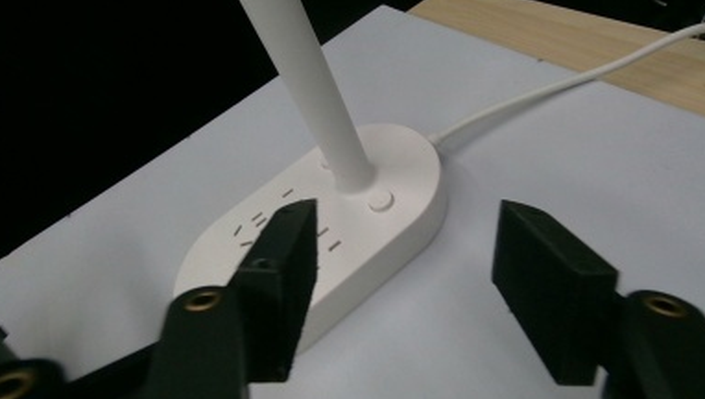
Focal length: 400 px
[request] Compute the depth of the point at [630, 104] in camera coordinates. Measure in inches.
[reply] roughly 10.0 inches
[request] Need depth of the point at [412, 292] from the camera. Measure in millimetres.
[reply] roughly 224 millimetres
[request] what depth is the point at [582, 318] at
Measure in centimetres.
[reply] roughly 7.1 centimetres
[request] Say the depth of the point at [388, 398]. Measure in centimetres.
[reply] roughly 19.4 centimetres
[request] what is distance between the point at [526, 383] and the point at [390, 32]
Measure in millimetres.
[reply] roughly 341 millimetres
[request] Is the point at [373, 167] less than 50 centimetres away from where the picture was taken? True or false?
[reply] true
